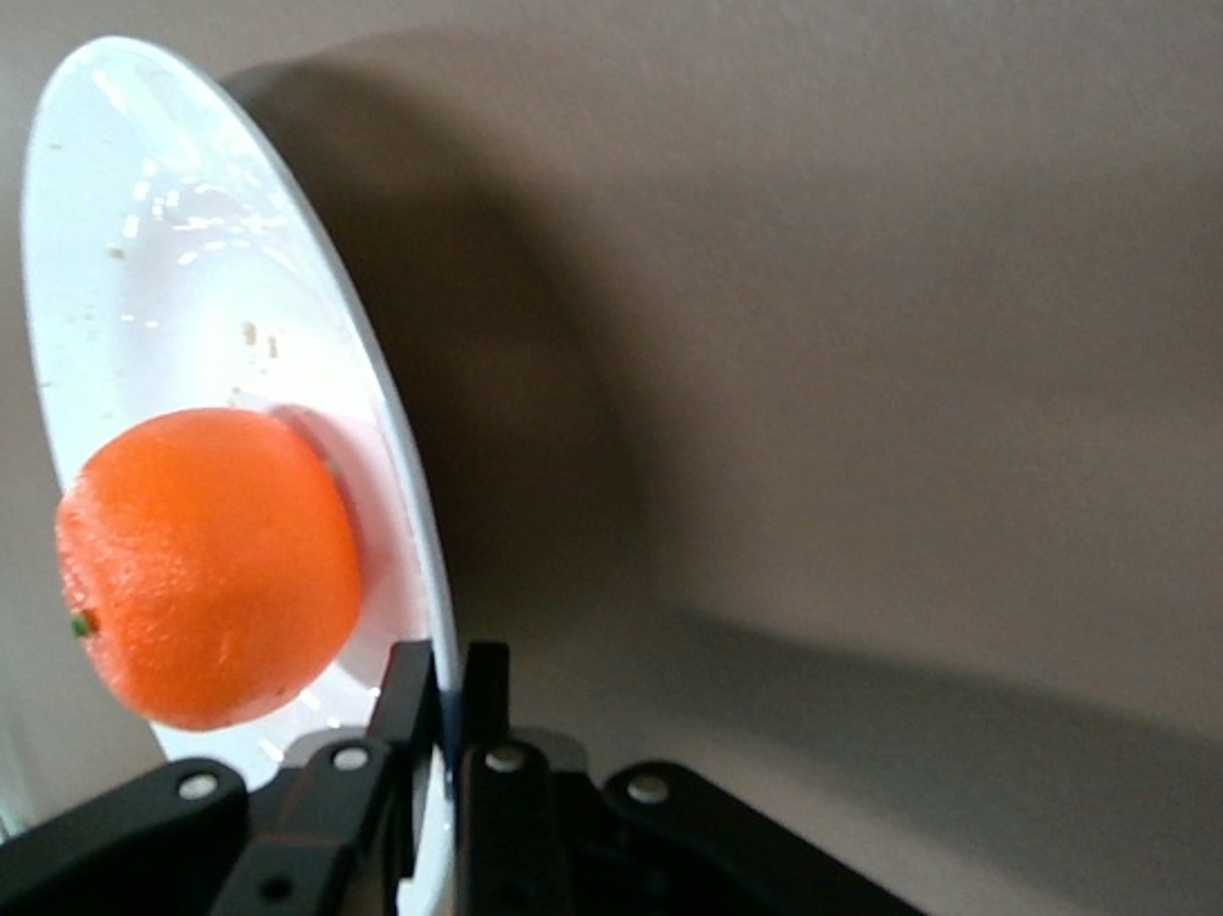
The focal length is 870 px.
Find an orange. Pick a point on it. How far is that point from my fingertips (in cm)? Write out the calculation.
Where the fingertips would meet: at (454, 697), depth ≈ 16.4 cm
Orange: at (209, 569), depth ≈ 17.8 cm
Ahead = object depth − fingertip depth = 17.8 − 16.4 = 1.4 cm
Right of the fingertips ≈ -5.1 cm
Down from the fingertips ≈ -2.1 cm
Distance = √(ahead² + right² + down²) = √(1.4² + (-5.1)² + (-2.1)²) = 5.7 cm
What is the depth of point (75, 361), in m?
0.250
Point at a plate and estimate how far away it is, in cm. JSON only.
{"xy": [184, 278], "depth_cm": 22.5}
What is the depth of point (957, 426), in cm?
12.5
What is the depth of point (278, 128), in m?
0.207
